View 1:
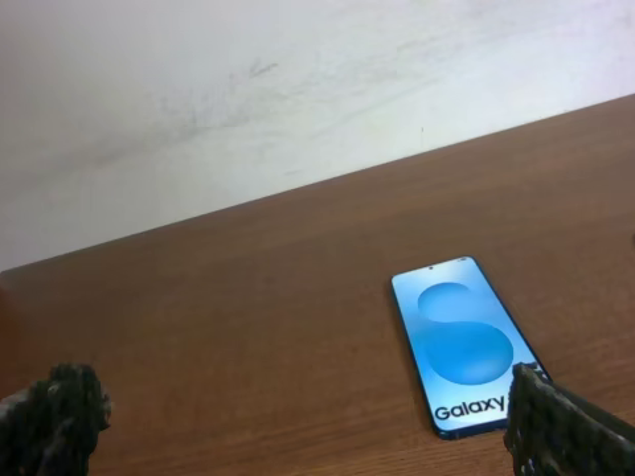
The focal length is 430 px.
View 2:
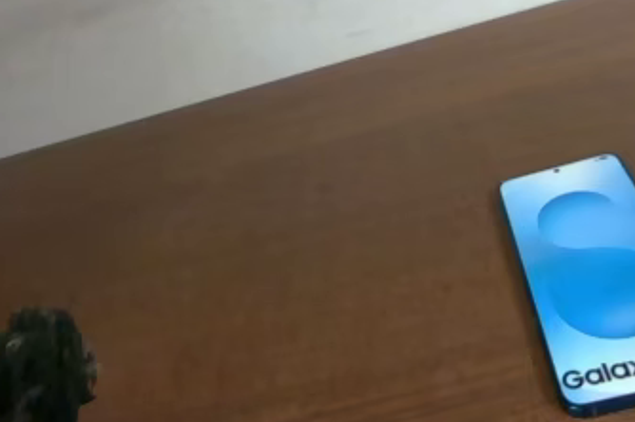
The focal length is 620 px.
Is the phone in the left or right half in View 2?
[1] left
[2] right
[2] right

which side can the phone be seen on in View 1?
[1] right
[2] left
[1] right

